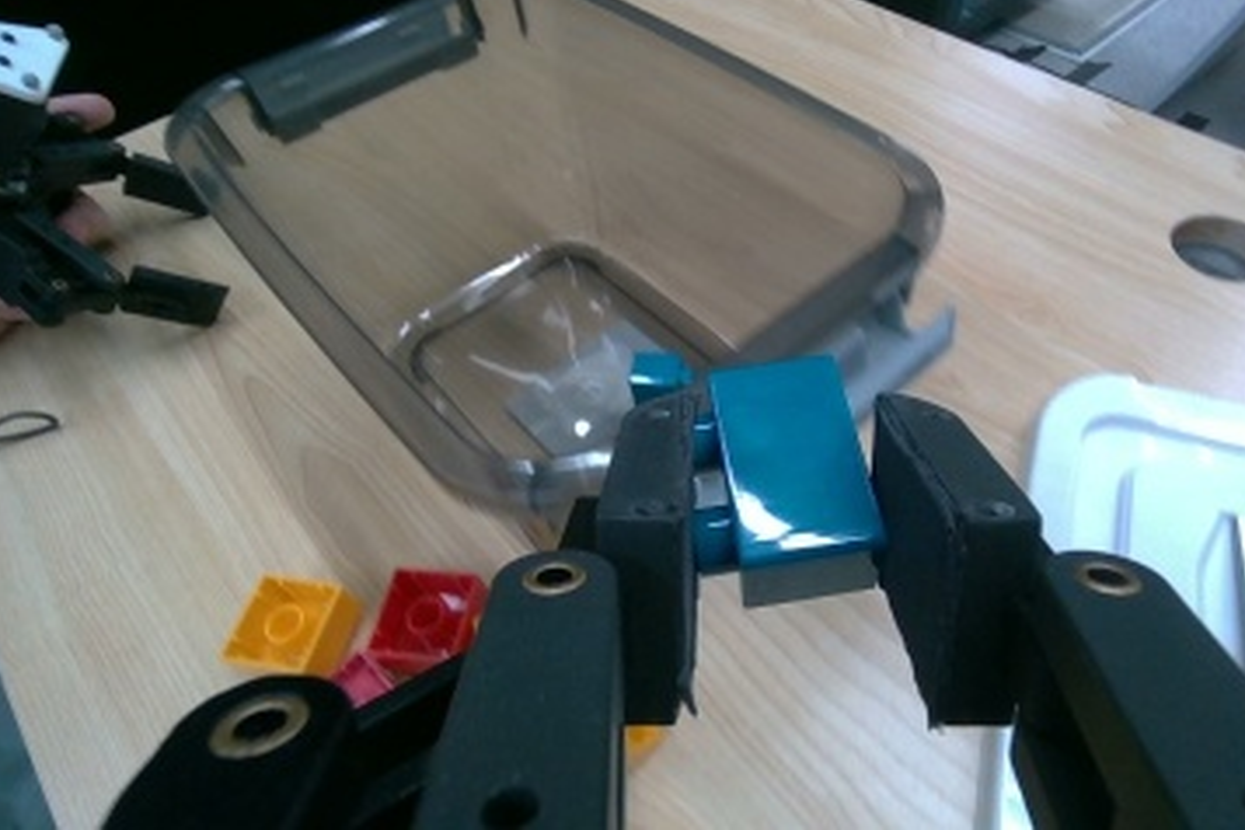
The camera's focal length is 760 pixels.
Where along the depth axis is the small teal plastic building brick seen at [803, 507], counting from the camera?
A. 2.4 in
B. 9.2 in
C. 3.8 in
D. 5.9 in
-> C. 3.8 in
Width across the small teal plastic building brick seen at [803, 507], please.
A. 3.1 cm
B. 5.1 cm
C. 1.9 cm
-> C. 1.9 cm
